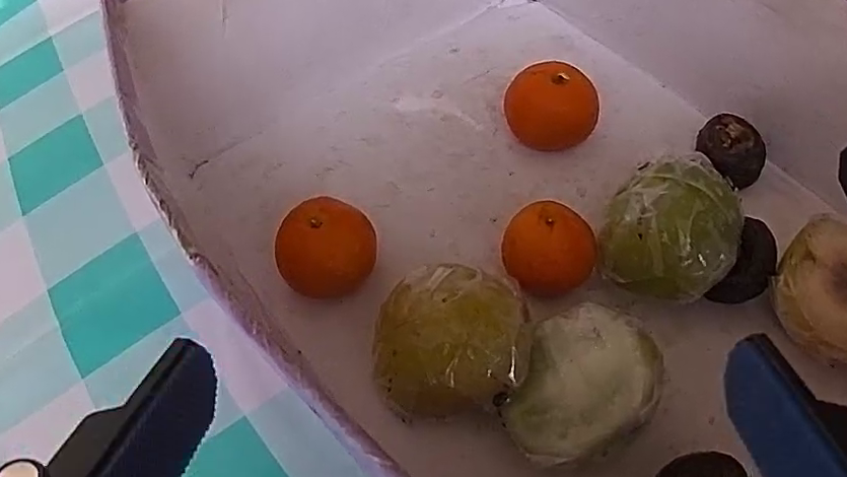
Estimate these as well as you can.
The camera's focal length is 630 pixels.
**Question:** I need the width of the orange seen at (325, 247). Answer in millimeters. Number only.
**Answer:** 41

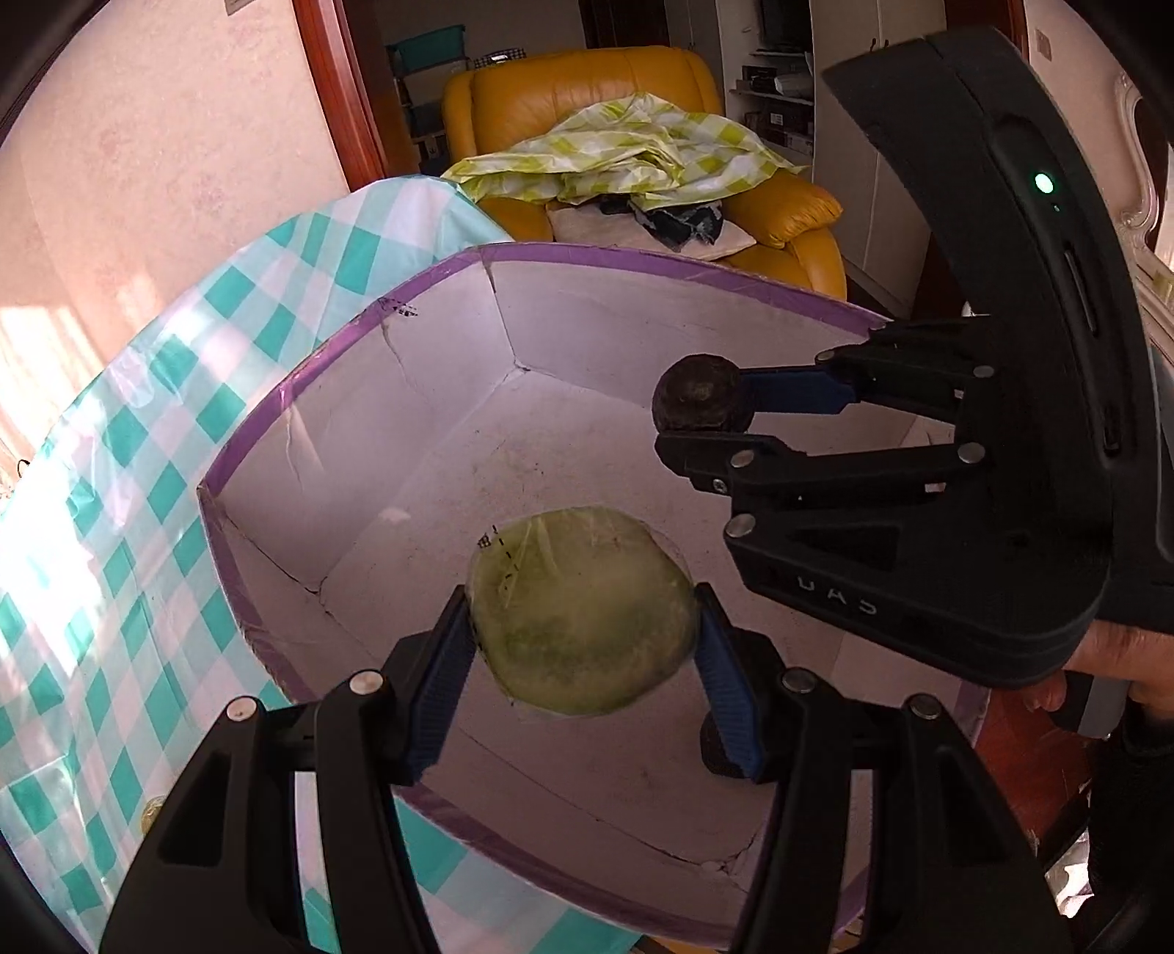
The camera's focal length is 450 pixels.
**Question:** I need the width of the plastic-wrapped green fruit. Answer in millimeters. Number only.
**Answer:** 55

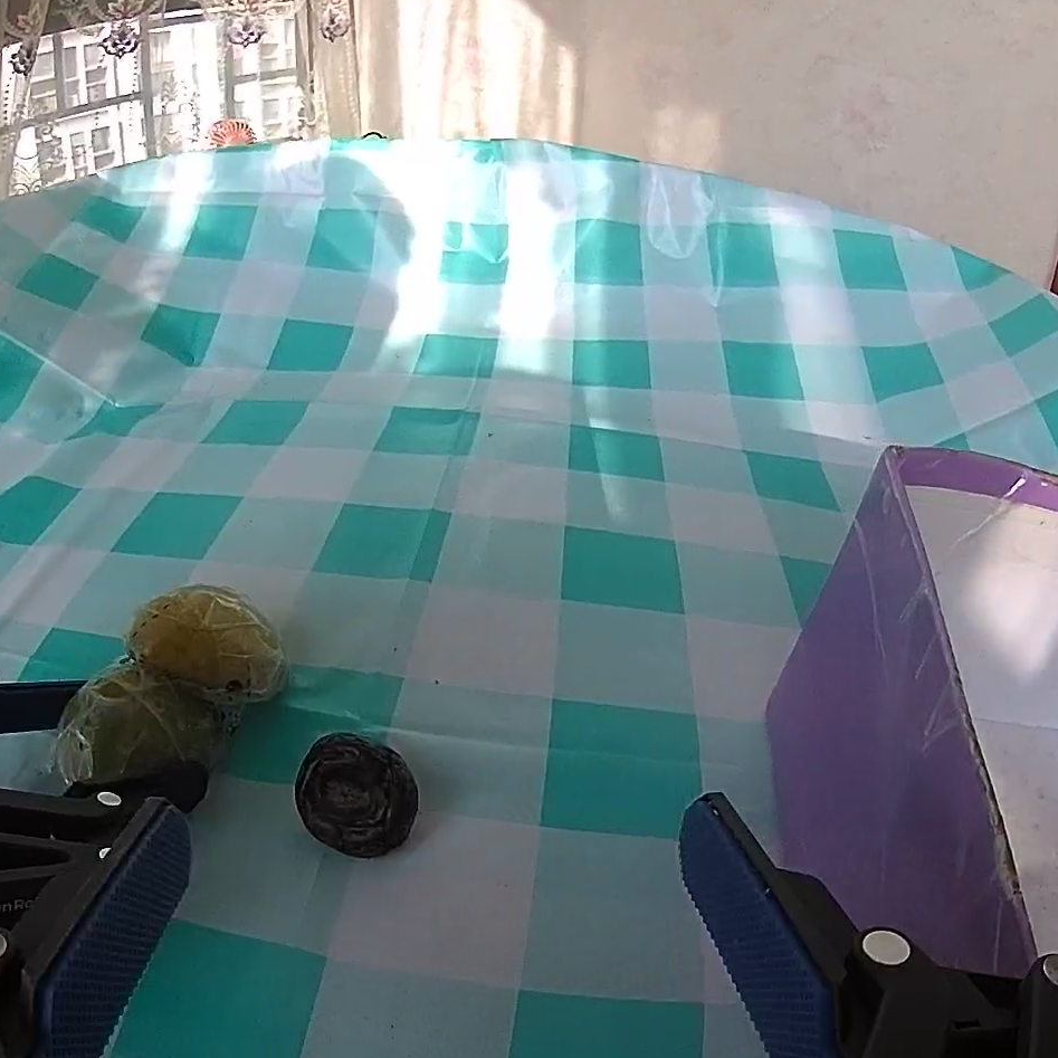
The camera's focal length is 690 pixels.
**Question:** I need the width of the dark round fruit seen at (354, 788). Answer in millimeters. Number only.
**Answer:** 38

